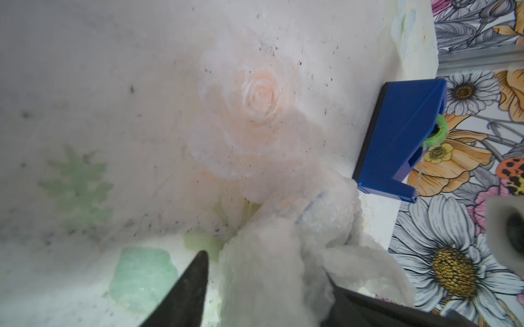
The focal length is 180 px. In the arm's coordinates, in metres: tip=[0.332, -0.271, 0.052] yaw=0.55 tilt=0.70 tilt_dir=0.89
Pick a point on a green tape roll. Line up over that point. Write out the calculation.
Green tape roll: at (434, 141)
Spot straight below the gripper: (222, 227)
Error right in the image ≈ 0.261 m
Error up in the image ≈ 0.035 m
Image right, in the arm's axes = (cos(yaw), sin(yaw)) = (cos(0.55), sin(0.55)) = (0.853, 0.523)
Image up, in the arm's axes = (-sin(yaw), cos(yaw)) = (-0.523, 0.853)
Move = error right × image right + error up × image up = 0.261 × (0.853, 0.523) + 0.035 × (-0.523, 0.853) = (0.204, 0.166) m
New position = tip + move = (0.332, -0.271) + (0.204, 0.166) = (0.536, -0.105) m
Length of the move = √(0.204² + 0.166²) = 0.263 m
Lined up before moving (within 0.02 m)? 0.263 ≥ 0.02, so no
